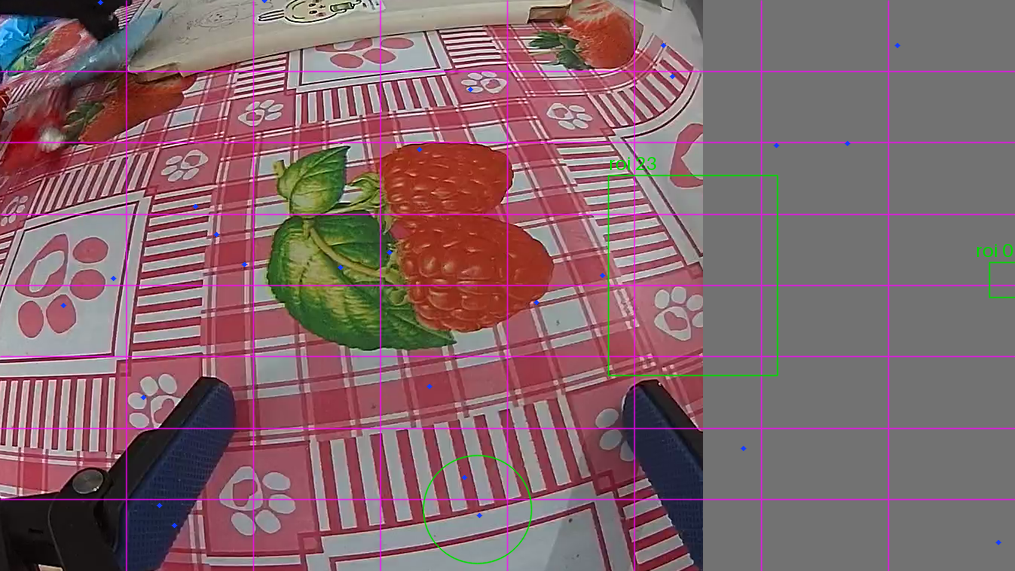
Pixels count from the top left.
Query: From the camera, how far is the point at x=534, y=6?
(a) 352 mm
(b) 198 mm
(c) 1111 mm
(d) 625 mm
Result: b
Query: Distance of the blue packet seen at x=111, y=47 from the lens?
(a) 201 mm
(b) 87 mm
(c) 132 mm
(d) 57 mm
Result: a
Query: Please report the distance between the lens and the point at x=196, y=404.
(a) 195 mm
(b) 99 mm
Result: b
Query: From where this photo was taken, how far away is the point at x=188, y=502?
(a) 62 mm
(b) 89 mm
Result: b
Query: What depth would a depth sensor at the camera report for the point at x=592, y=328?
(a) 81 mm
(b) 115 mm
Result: b
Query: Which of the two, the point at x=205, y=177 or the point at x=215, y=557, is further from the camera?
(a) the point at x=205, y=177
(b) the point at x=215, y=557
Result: a
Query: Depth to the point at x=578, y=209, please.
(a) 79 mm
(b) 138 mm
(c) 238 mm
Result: b
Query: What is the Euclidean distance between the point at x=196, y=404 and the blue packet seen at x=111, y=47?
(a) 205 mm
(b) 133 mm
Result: a
